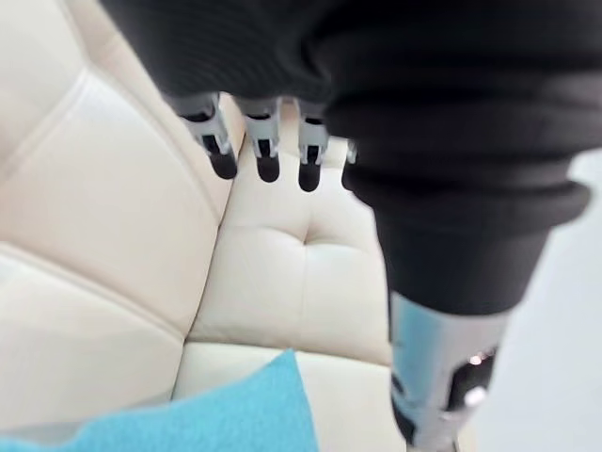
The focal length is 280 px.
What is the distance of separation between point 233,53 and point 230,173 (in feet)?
0.354

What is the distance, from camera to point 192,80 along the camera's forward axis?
0.075 meters

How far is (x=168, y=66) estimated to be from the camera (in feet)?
0.229

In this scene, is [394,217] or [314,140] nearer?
[394,217]

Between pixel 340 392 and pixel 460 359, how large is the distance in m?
0.365

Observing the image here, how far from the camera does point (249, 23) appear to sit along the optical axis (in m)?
0.053

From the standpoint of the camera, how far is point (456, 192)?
47mm

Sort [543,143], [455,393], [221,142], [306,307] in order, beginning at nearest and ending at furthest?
[543,143]
[455,393]
[221,142]
[306,307]

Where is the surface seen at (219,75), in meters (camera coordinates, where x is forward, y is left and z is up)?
(0.071, 0.022, 0.039)

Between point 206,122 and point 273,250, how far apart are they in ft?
1.174

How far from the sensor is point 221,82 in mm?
73

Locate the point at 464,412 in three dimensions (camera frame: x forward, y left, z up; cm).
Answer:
(6.8, -3.7, -4.2)

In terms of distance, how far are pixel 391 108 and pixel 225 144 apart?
112mm

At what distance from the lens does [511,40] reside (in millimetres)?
39

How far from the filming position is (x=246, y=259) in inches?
17.95

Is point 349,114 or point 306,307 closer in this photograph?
point 349,114

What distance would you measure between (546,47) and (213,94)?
0.337 ft

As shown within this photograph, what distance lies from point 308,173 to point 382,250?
0.134 metres

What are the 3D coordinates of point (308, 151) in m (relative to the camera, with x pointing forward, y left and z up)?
(0.164, 0.000, 0.048)

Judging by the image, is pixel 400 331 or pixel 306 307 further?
pixel 306 307

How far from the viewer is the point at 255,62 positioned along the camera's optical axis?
0.208 feet

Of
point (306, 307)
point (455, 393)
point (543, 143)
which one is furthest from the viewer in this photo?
point (306, 307)

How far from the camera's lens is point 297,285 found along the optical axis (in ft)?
1.475
